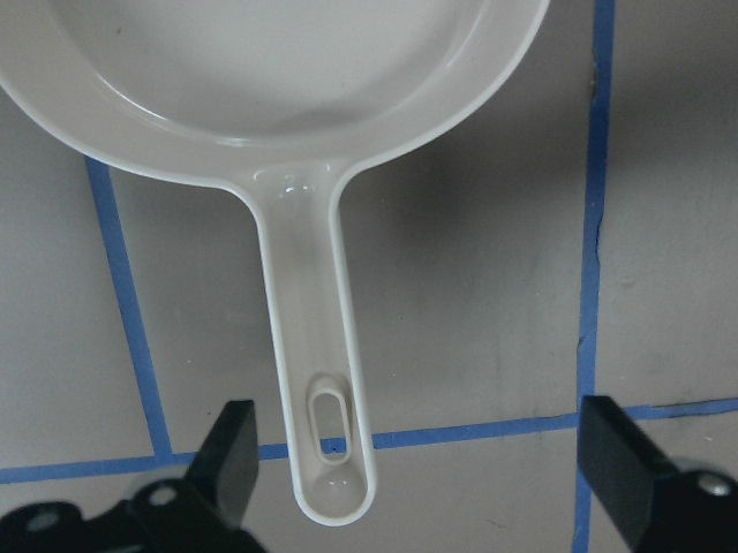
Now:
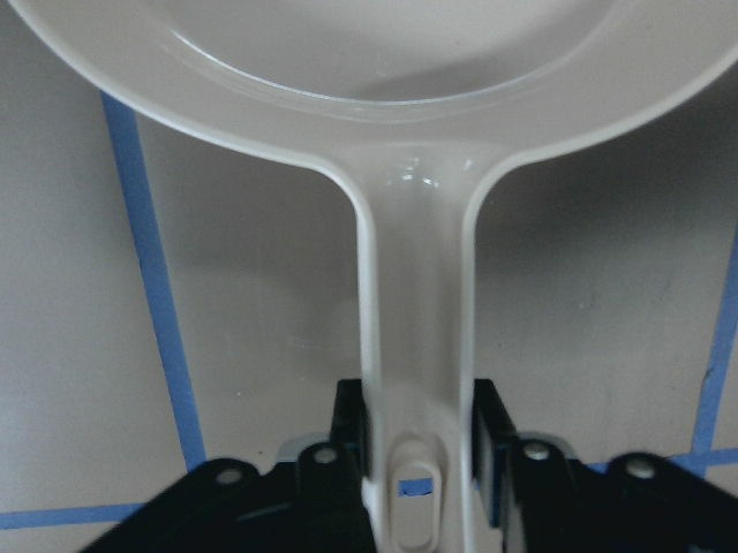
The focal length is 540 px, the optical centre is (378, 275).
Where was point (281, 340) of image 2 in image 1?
[222, 316]
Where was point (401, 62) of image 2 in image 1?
[302, 94]
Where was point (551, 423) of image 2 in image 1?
[452, 386]
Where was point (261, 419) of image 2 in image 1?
[208, 385]
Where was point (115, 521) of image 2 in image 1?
[89, 476]
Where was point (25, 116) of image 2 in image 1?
[20, 142]
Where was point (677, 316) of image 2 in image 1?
[546, 291]
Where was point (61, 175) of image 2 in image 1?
[47, 186]
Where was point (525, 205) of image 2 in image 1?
[409, 202]
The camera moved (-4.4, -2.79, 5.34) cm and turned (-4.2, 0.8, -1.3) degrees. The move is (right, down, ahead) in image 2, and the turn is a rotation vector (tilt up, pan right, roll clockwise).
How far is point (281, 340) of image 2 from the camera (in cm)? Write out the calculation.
Match in image 1: (222, 316)
Lens distortion: small
Without the rotation = (222, 316) rotated by (4.2, -0.8, 1.3) degrees = (214, 273)
Disparity in x = 214 − 281 = -67 px
Pixels from centre = 214 − 378 = -164 px
Depth = (focal length × move right − pixels from centre × move ahead) / disparity = (540 × (-4.4) − (-164) × 5.34) / (-67) = (-2376 − (-875.76)) / (-67) = -1500.24 / (-67) = 22.4 cm
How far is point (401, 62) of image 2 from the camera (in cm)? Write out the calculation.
Match in image 1: (302, 94)
Lens distortion: small
Without the rotation = (302, 94) rotated by (4.2, -0.8, 1.3) degrees = (297, 47)
Disparity in x = 297 − 401 = -104 px
Pixels from centre = 297 − 378 = -81 px
Depth = (focal length × move right − pixels from centre × move ahead) / disparity = (540 × (-4.4) − (-81) × 5.34) / (-104) = (-2376 − (-432.54)) / (-104) = -1943.46 / (-104) = 18.7 cm
